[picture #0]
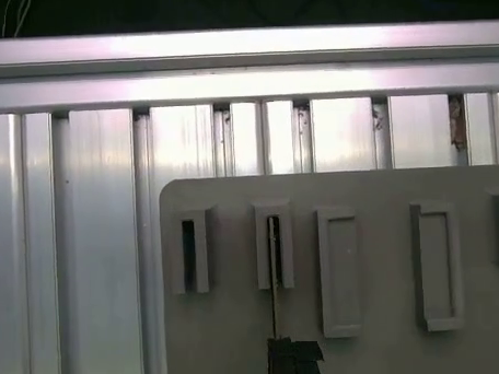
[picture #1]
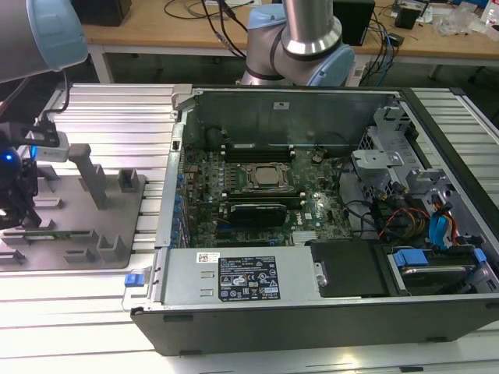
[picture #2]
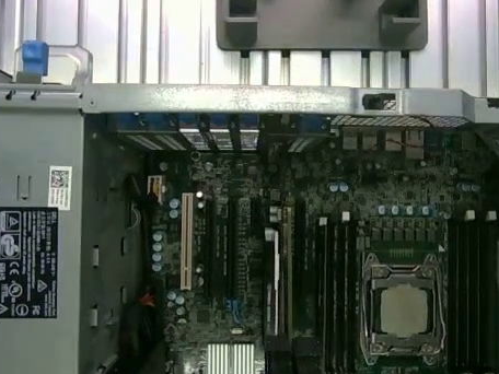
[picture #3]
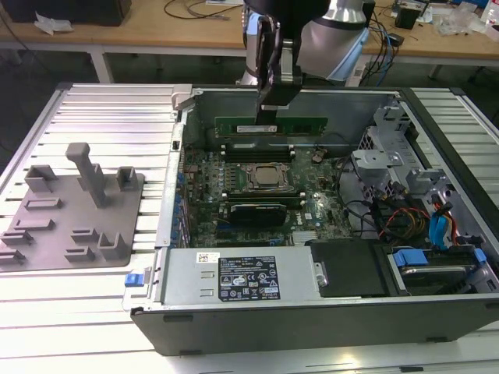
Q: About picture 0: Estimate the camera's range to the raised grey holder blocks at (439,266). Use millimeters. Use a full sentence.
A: The camera depth at the raised grey holder blocks at (439,266) is 196 mm.
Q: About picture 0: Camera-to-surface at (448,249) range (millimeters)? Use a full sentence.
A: Looking through the camera, the surface at (448,249) is about 196 mm away.
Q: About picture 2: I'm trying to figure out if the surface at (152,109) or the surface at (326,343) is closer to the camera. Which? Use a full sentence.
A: For the surface at (152,109) versus the surface at (326,343), closer to the camera is the surface at (152,109).
